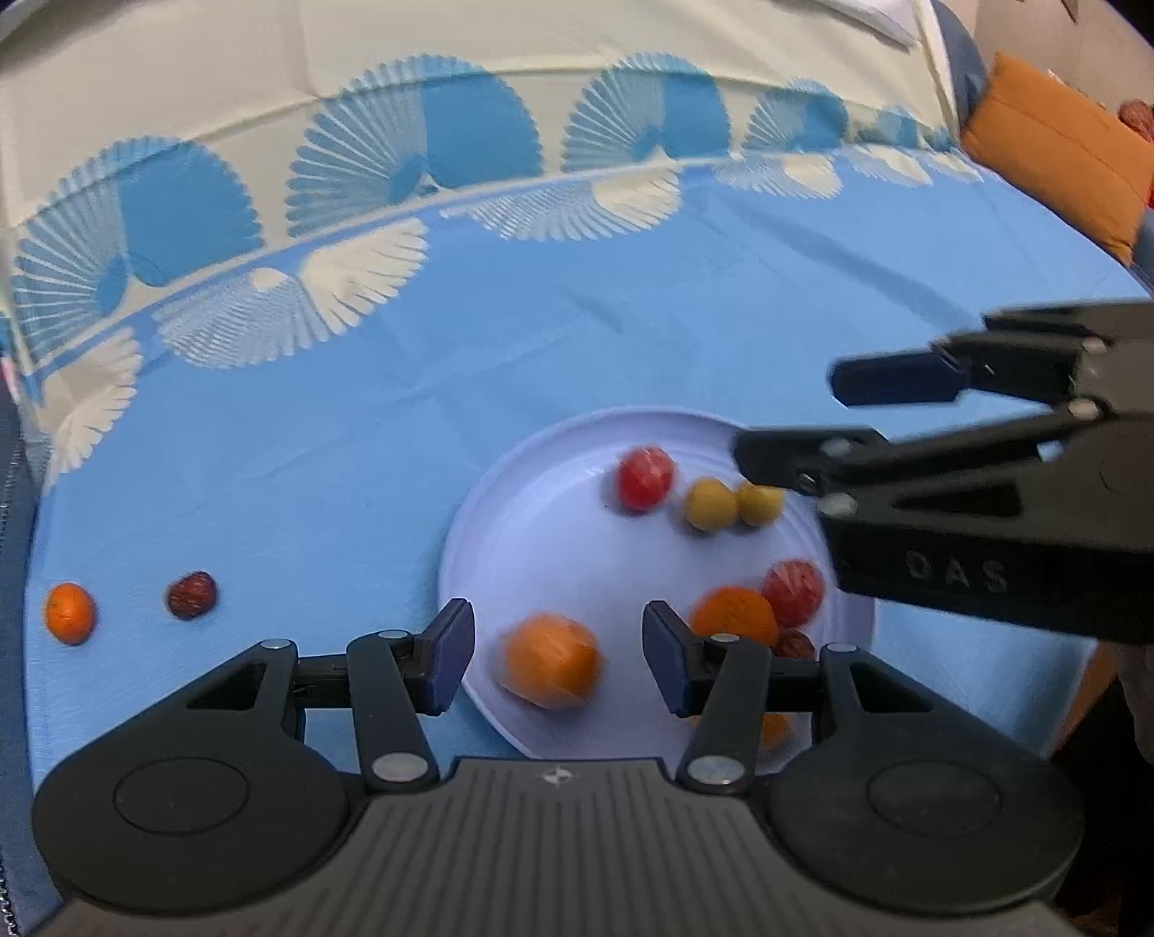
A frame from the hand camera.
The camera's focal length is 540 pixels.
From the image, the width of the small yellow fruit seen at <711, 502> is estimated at 3 centimetres.
